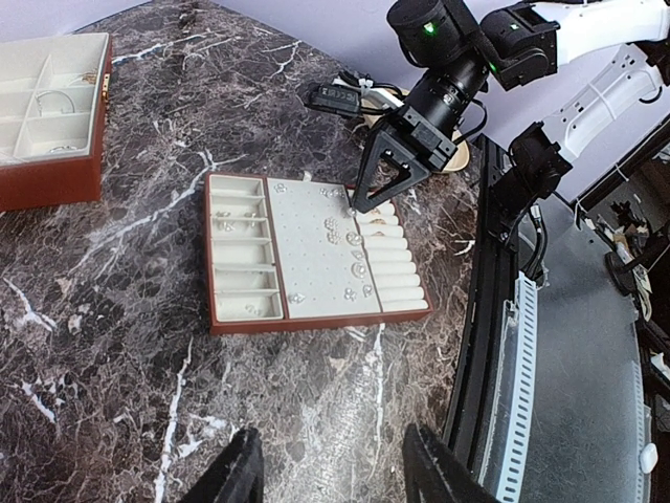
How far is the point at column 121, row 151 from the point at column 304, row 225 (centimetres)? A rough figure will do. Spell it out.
twenty-one centimetres
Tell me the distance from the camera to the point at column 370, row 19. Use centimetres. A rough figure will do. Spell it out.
fifty-nine centimetres
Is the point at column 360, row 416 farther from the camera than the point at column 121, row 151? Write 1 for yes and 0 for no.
0
